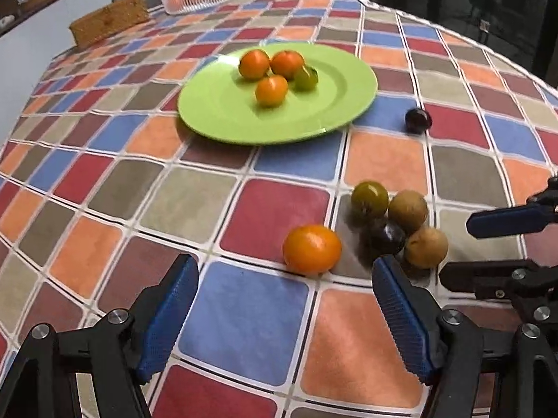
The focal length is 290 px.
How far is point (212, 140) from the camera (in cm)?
28.2
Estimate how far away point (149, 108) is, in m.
0.34
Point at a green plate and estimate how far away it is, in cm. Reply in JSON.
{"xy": [217, 104], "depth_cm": 31.3}
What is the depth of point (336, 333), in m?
0.15
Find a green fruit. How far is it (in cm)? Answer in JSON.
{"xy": [369, 203], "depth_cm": 18.6}
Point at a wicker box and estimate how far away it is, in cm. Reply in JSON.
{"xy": [125, 14], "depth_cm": 69.9}
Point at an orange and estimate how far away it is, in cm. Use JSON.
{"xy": [313, 246], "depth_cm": 16.5}
